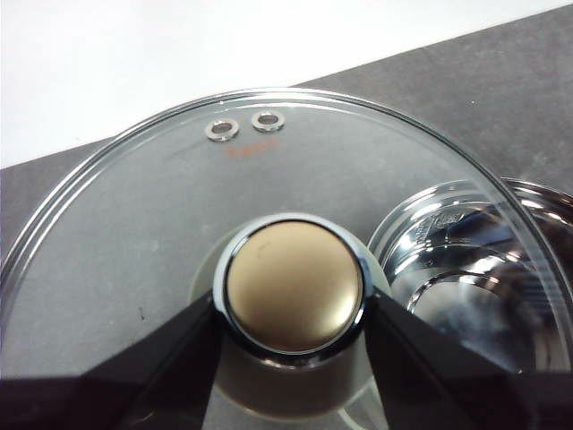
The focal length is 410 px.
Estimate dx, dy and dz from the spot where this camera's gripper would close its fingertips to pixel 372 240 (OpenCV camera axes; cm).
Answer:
(6.6, -0.6, 20.9)

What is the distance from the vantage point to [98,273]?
507 mm

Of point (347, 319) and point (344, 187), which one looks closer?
point (347, 319)

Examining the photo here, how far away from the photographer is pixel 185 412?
0.095m

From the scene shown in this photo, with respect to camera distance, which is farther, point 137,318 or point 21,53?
point 21,53

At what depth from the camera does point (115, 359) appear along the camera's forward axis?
85 millimetres

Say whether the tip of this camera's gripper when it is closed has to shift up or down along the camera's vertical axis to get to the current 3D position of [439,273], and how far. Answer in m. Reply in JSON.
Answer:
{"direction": "down", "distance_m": 0.031}

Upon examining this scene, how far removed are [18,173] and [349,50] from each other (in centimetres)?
54.4

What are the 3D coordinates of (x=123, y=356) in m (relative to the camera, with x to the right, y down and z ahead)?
(-0.036, 0.030, 0.086)

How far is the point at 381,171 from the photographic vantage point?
1.778ft

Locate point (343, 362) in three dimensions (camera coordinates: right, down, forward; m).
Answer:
(0.014, 0.040, 0.112)

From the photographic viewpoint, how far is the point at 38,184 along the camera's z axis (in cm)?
58.8

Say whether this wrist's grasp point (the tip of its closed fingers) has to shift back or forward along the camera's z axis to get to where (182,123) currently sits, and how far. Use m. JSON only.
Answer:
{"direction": "forward", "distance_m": 0.052}

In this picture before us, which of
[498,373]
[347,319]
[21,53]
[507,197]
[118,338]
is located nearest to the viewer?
[498,373]

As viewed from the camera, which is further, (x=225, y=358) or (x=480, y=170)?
(x=480, y=170)

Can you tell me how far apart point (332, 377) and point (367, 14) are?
642 mm

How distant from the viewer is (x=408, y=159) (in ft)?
1.772

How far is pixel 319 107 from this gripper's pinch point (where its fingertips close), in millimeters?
98

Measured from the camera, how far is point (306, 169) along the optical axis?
56.3 centimetres

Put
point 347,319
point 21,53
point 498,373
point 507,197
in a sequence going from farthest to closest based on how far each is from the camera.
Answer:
point 21,53, point 507,197, point 347,319, point 498,373

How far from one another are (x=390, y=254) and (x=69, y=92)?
48.7 cm

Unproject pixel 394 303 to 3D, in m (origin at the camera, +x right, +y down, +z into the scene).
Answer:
(0.028, 0.024, 0.113)

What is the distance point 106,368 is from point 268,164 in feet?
1.632

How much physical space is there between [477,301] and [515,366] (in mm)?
64

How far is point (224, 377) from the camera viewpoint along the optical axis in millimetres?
115

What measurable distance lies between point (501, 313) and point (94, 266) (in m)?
0.465

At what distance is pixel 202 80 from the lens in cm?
61.9
